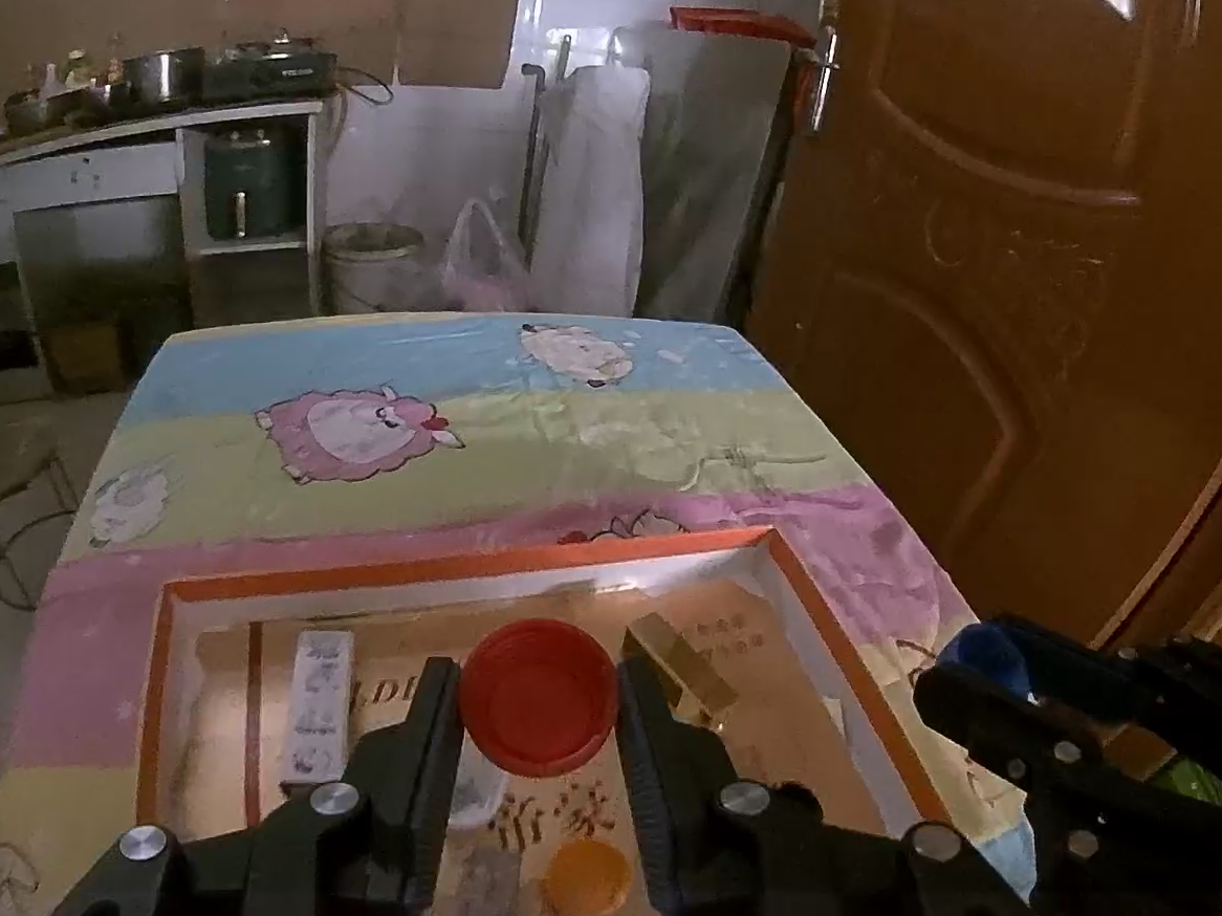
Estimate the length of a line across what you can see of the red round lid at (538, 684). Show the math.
Real span: about 3.1 cm
Edge pixels: (538, 619), (538, 777)
Span in pixels = 777 - 619 = 158 px
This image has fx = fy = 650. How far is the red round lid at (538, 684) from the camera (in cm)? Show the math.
Depth = focal length * real span / span in pixels = 650 * 3.1 / 158 = 12.8 cm
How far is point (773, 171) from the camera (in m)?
1.03
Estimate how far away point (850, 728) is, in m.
0.26
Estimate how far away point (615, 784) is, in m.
0.24
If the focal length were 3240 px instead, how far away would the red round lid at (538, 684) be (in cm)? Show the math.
Depth = focal length * real span / span in pixels = 3240 * 3.1 / 158 = 63.6 cm
